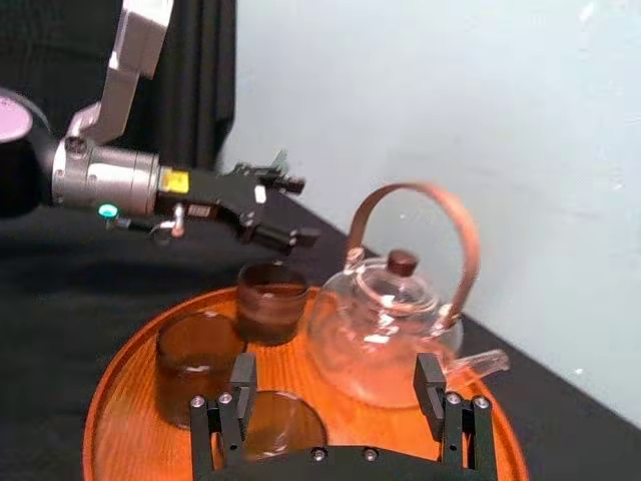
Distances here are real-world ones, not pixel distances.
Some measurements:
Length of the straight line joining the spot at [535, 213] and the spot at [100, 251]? 0.530 meters
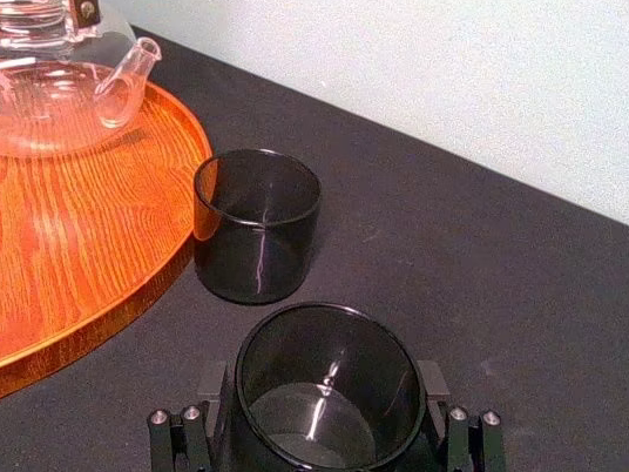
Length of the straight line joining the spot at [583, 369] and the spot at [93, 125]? 0.329 meters
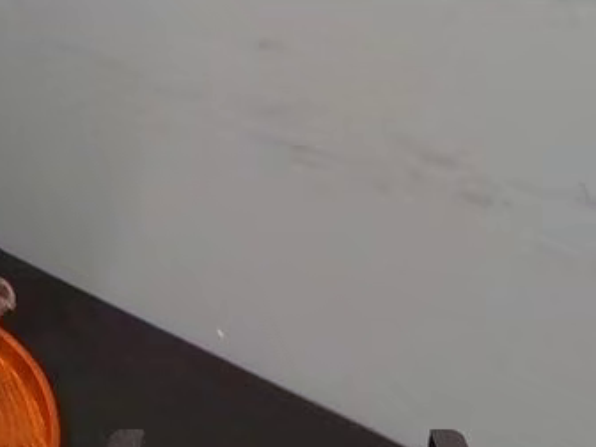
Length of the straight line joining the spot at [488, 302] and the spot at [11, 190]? 0.404 meters
